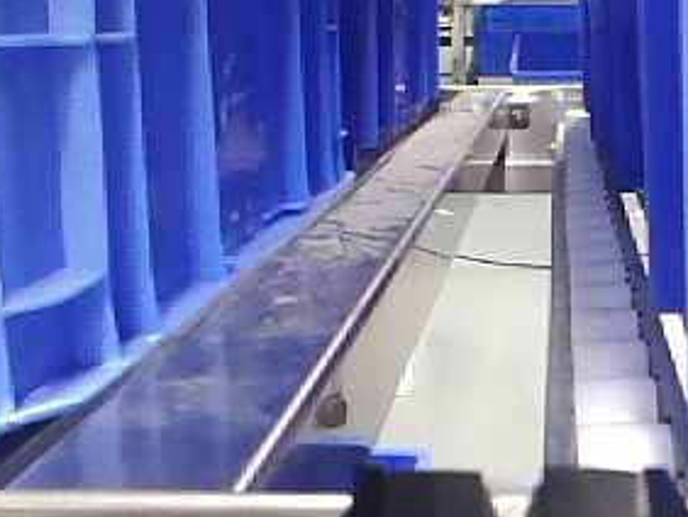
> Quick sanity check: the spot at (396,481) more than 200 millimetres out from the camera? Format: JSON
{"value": false}
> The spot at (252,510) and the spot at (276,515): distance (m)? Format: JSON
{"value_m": 0.004}
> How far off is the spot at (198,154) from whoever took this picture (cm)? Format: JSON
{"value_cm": 37.2}
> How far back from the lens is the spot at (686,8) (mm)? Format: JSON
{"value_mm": 231}
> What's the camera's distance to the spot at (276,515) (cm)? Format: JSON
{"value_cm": 20.4}
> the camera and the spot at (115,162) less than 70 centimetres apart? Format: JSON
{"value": true}
